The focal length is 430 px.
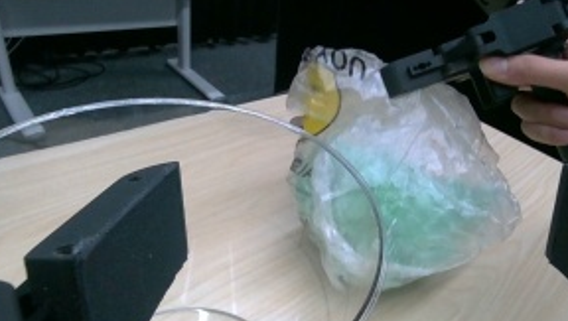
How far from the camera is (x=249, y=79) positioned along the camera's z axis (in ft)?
7.49

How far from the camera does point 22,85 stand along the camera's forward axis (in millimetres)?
1934

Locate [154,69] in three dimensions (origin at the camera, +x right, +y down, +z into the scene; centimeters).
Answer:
(-65.2, -46.4, 224.4)

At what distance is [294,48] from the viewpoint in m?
1.69

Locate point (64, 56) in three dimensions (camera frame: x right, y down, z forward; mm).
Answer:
(-1087, -523, 2227)

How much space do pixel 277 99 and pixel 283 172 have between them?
38.4 centimetres

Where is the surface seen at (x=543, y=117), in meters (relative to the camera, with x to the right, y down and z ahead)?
(0.179, -0.030, 0.276)

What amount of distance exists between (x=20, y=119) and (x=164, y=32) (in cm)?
106.8

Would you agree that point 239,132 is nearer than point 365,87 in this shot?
Yes

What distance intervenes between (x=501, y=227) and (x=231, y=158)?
169 mm

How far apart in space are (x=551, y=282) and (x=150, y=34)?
245.8cm

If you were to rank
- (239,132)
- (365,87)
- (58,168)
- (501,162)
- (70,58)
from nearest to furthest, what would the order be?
(58,168) < (239,132) < (365,87) < (501,162) < (70,58)

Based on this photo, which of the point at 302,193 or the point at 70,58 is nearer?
the point at 302,193

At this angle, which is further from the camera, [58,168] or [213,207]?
[213,207]

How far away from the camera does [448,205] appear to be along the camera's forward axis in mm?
250

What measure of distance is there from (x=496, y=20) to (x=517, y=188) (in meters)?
0.28

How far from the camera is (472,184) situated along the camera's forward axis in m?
0.26

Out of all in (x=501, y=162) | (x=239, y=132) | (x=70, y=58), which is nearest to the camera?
(x=239, y=132)

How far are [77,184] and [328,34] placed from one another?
1437mm

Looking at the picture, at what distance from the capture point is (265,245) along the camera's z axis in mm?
232

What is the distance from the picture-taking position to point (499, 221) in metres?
0.25

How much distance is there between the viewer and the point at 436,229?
0.25 metres

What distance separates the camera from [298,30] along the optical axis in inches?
64.32
